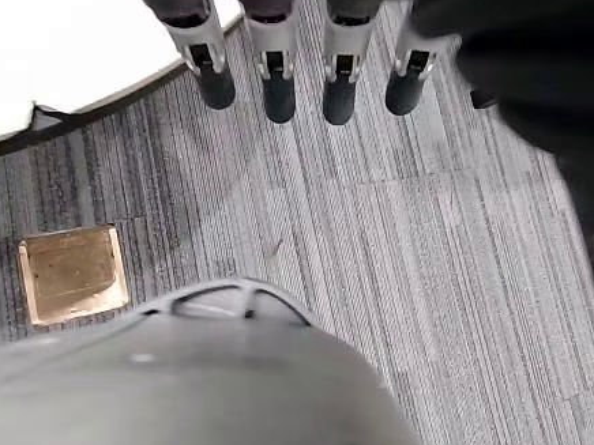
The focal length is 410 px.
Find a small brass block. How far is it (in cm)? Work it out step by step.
Pixel: (74, 275)
Edges: (65, 230), (81, 317)
Apparent size = √((81 − 65)² + (317 − 230)²) = 88 px
Real size ≈ 10.0 cm
Depth = focal length × real size ÷ apparent size = 410 × 10.0 ÷ 88 = 46.6 cm
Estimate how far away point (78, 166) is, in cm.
50.0
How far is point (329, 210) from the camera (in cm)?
62.5
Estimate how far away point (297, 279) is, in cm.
58.1
